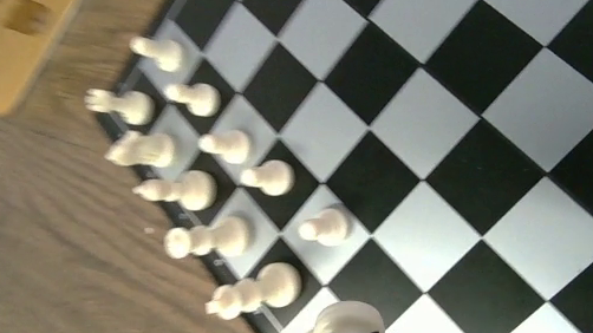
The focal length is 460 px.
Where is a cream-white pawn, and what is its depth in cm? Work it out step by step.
Position in the image: (232, 144)
Edge pixels: (199, 147), (251, 147)
Span in pixels = 251 − 199 = 52 px
True span ≈ 2.4 cm
Distance = focal length × true span / span in pixels = 460 × 2.4 / 52 = 21.2 cm
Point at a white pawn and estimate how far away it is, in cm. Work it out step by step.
Position in the image: (273, 176)
Edge pixels: (266, 162), (266, 194)
Span in pixels = 194 − 162 = 32 px
True span ≈ 1.4 cm
Distance = focal length × true span / span in pixels = 460 × 1.4 / 32 = 20.1 cm
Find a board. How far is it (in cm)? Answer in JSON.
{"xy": [494, 85], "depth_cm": 17.0}
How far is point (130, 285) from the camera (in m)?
0.278
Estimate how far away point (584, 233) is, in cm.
15.8
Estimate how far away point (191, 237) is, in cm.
18.9
